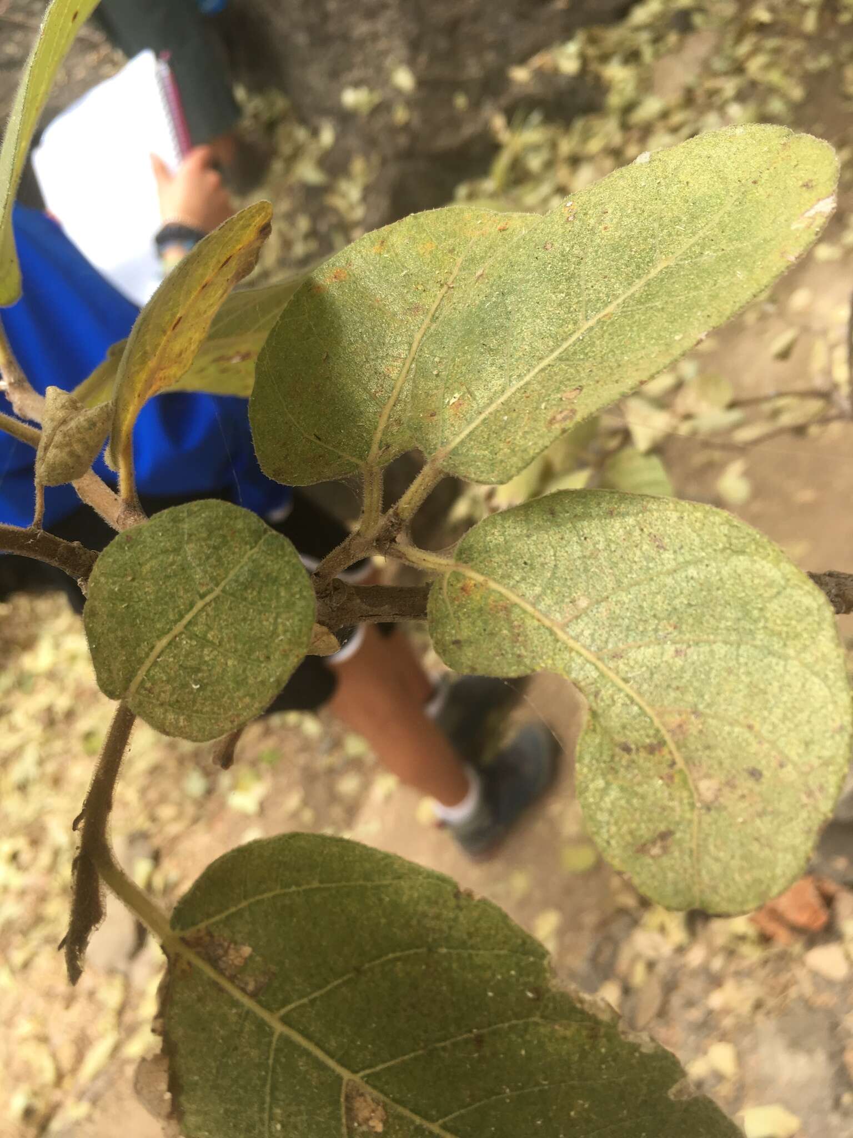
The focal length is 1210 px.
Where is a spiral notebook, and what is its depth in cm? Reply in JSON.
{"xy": [115, 170], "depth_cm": 151.7}
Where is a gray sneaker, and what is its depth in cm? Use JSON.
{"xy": [508, 789], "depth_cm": 166.3}
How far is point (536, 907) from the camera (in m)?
1.432
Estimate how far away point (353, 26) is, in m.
2.263
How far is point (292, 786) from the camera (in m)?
1.745
